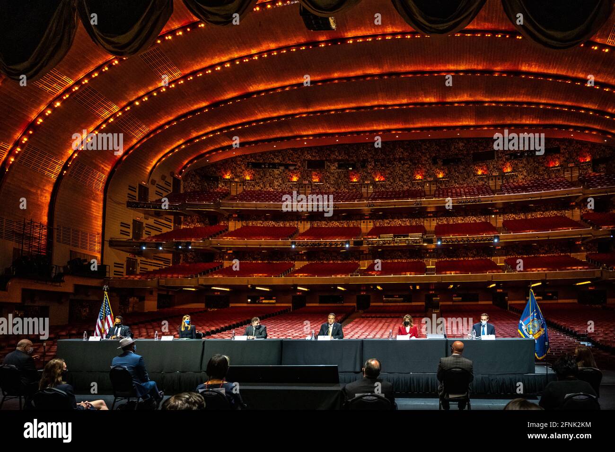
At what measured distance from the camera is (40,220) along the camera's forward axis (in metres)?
19.6

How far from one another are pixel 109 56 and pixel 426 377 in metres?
16.3

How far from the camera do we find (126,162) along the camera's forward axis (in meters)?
24.7

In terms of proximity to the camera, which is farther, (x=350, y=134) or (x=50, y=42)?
(x=350, y=134)

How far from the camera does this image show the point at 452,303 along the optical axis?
27250mm

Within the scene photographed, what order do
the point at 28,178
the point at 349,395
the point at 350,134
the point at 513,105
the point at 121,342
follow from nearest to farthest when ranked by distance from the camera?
the point at 349,395, the point at 121,342, the point at 28,178, the point at 513,105, the point at 350,134

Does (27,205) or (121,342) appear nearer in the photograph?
(121,342)

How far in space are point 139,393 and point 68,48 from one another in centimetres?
573

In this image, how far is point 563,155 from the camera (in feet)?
89.5

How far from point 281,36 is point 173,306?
17.3 metres

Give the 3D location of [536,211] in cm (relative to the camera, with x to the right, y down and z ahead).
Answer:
(1361, -86, 2744)

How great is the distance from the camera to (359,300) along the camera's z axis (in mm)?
28406

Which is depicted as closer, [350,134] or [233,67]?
[233,67]

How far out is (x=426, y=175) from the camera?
2981 centimetres

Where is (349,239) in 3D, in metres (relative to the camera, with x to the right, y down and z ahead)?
(2.41, 0.77, 26.20)

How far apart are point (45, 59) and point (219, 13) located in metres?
2.97

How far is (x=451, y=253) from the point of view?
27859 millimetres

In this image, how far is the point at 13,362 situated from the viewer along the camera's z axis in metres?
6.64

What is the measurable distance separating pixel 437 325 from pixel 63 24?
55.8 ft

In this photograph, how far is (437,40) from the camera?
18422 millimetres

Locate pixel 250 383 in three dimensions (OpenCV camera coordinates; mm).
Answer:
(-785, 2174, 6355)

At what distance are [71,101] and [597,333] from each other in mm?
20783

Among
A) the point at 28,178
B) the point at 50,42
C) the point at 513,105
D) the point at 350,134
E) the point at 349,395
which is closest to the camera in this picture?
the point at 349,395
